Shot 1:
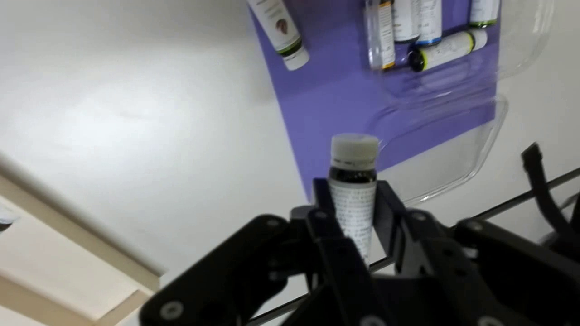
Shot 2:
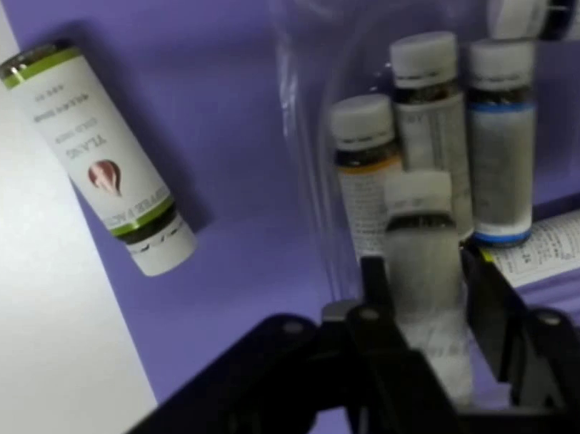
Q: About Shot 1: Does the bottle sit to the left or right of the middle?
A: right
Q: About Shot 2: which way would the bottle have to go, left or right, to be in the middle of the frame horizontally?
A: right
